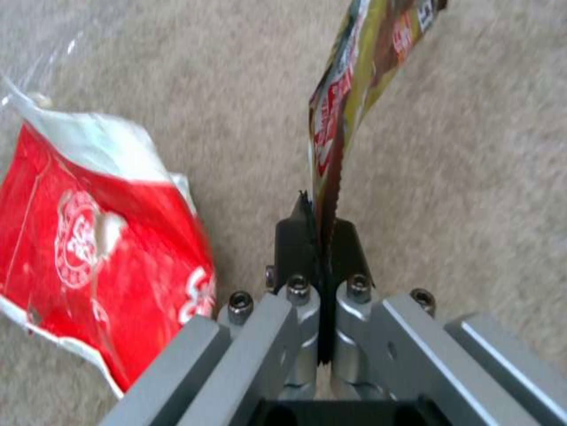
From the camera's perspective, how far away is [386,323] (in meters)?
0.08

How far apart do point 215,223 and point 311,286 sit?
0.297 feet

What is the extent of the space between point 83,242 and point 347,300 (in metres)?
0.12

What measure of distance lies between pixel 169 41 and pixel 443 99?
206 mm

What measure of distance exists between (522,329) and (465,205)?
0.05m

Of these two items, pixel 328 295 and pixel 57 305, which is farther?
pixel 57 305

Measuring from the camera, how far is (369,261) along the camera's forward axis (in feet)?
0.50

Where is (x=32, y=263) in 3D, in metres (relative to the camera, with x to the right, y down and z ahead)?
(-0.127, 0.018, 0.143)

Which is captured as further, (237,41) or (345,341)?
(237,41)

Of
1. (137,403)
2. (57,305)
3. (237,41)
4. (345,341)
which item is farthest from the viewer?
(237,41)

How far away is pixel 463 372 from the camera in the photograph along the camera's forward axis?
0.06 metres

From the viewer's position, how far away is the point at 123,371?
0.12 metres

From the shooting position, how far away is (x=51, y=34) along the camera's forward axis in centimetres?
25.5

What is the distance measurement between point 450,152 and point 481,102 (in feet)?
0.12

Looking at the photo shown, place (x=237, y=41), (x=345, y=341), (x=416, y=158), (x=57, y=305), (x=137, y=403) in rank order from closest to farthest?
1. (x=137, y=403)
2. (x=345, y=341)
3. (x=57, y=305)
4. (x=416, y=158)
5. (x=237, y=41)

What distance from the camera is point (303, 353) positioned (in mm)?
92

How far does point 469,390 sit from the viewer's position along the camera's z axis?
0.06 metres

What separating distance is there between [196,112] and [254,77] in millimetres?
46

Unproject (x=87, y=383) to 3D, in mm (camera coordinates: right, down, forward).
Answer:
(-102, 65, 148)

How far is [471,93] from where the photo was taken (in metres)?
0.18

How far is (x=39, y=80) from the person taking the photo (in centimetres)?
23.5

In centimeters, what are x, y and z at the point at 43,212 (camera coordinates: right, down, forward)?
(-12.2, -0.1, 14.4)

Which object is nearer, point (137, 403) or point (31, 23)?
point (137, 403)
